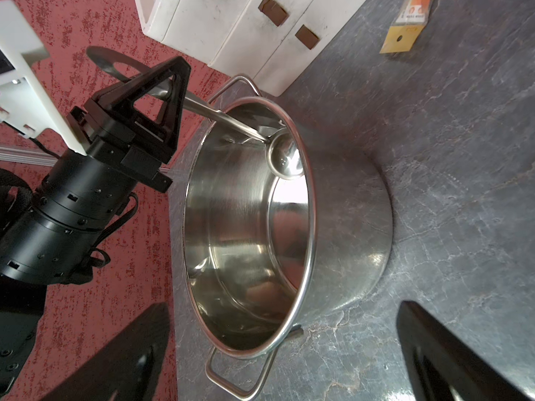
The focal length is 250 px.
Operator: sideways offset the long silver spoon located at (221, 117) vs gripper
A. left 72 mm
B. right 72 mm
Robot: A
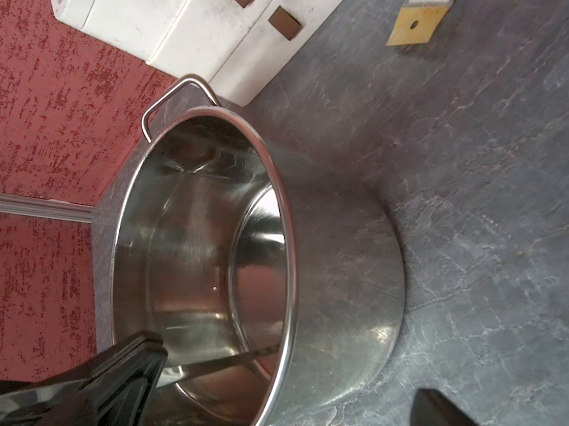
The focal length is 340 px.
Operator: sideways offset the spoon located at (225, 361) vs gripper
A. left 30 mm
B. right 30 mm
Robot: A
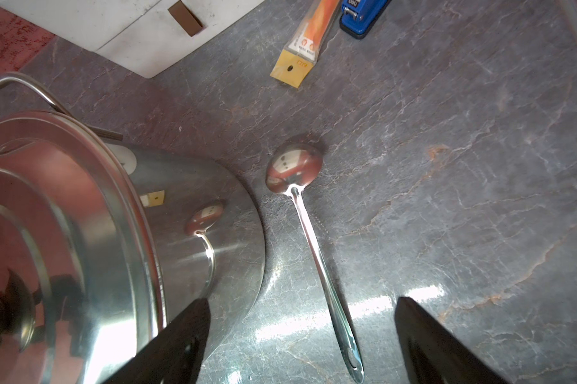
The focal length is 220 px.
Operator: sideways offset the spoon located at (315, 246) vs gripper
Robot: Right 17 mm.
